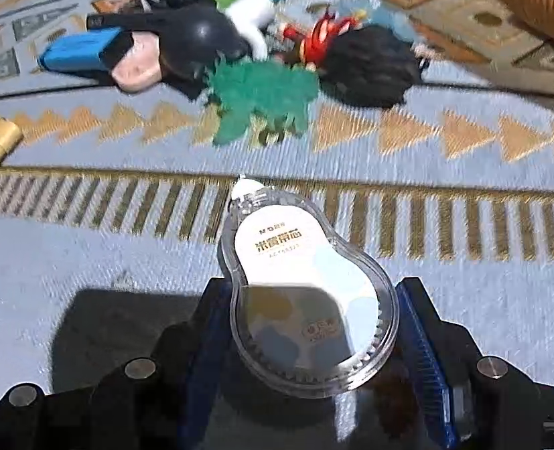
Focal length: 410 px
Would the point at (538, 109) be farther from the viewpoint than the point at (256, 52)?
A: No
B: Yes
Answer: A: No
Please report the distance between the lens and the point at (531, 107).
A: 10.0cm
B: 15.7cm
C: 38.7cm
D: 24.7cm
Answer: B: 15.7cm
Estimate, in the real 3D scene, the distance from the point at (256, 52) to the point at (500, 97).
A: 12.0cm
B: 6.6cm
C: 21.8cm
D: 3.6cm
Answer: A: 12.0cm
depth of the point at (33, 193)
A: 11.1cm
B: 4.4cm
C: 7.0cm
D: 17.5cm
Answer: D: 17.5cm
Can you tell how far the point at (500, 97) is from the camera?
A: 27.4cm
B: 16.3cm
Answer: B: 16.3cm
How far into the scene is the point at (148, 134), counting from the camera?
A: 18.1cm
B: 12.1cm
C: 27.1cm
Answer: A: 18.1cm
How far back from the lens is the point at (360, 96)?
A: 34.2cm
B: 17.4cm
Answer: B: 17.4cm
